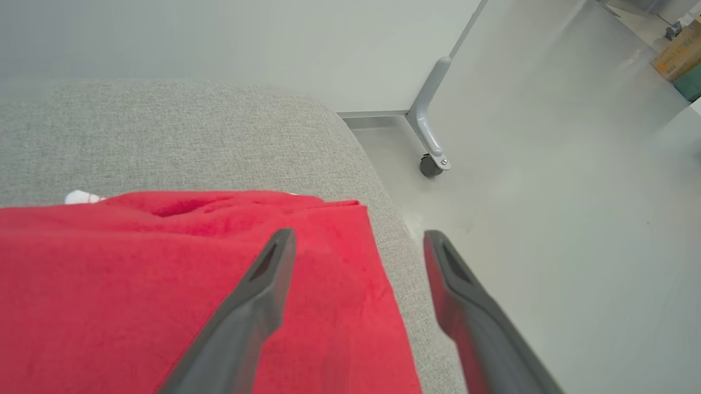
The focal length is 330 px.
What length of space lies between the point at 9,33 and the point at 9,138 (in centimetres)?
36.1

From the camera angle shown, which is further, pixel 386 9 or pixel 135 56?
pixel 386 9

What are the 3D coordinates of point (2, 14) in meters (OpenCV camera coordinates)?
(-0.444, -0.235, 0.394)

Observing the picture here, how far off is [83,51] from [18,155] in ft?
1.240

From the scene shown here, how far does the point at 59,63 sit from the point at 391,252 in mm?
563

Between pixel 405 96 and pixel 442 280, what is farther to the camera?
pixel 405 96

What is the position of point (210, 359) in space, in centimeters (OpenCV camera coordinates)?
(-2.8, 3.3, 6.4)

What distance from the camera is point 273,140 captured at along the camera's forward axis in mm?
283

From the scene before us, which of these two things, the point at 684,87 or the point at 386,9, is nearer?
the point at 386,9

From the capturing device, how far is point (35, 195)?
184 mm

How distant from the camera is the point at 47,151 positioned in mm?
205

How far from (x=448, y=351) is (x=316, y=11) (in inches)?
22.40

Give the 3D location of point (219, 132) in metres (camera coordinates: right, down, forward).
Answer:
(-0.106, -0.052, 0.267)

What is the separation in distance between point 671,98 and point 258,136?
2.755m

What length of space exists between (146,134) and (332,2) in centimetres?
45.7

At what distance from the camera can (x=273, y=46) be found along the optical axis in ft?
1.943

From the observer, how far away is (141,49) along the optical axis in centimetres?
50.2

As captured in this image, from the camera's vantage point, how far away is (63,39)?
446 mm

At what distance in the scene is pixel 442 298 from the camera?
8.2cm

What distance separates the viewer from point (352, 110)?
0.807 metres

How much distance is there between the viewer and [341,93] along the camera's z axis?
2.460 ft

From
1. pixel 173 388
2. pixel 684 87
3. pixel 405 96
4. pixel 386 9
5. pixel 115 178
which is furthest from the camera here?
pixel 684 87

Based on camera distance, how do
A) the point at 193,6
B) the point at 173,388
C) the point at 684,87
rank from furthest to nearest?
the point at 684,87
the point at 193,6
the point at 173,388
